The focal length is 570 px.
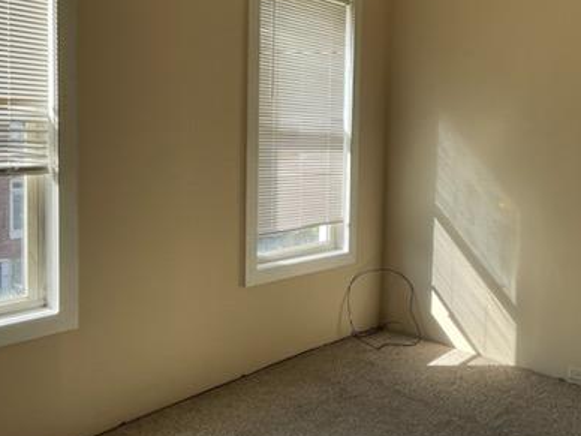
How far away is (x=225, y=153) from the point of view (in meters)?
3.11

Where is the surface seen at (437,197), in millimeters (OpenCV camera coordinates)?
(1004, -144, 3824)

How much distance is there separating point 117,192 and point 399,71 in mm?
2196

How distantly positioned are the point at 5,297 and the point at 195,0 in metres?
1.61

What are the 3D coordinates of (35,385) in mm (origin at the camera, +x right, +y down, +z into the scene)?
(-1053, 689, 2572)

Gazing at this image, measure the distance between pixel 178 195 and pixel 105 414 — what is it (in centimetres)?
106

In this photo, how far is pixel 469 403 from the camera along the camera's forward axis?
3084 millimetres

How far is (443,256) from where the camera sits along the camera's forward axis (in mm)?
3837

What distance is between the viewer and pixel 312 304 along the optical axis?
377 cm

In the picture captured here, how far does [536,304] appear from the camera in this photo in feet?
11.1

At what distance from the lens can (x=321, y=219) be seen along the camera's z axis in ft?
12.3

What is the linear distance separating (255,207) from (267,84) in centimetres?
71

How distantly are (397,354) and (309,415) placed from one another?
992 millimetres

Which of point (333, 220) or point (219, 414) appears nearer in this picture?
point (219, 414)

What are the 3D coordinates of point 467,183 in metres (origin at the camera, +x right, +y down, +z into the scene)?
(1.15, -0.22, 3.62)

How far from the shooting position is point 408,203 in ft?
13.2

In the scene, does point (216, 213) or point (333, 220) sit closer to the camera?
point (216, 213)

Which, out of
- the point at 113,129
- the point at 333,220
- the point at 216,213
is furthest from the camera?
the point at 333,220

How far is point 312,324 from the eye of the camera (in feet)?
12.4

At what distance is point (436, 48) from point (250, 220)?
5.64 ft

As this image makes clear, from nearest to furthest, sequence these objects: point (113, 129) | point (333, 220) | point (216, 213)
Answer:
point (113, 129)
point (216, 213)
point (333, 220)

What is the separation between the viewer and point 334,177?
382 centimetres

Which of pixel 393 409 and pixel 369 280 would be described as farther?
pixel 369 280
